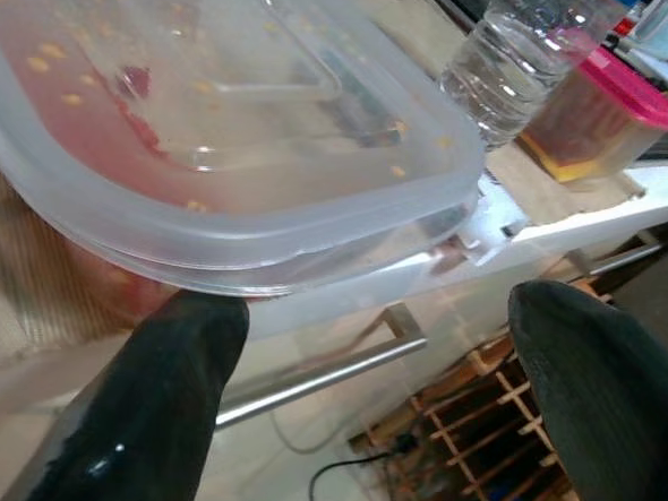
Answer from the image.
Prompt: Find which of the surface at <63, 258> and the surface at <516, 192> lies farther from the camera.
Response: the surface at <516, 192>

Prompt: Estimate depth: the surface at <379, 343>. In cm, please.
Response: 31.0 cm

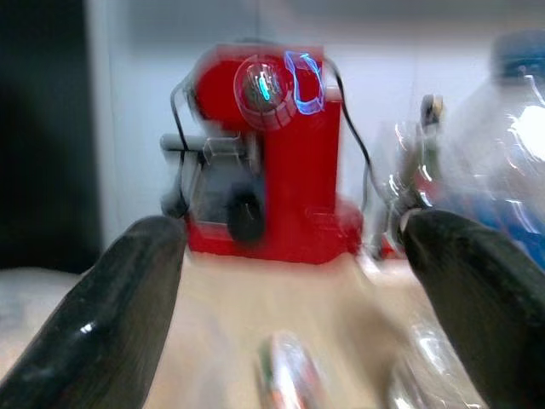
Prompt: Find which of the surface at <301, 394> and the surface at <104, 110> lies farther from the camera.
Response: the surface at <104, 110>

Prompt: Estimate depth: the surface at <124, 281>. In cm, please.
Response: 6.3 cm

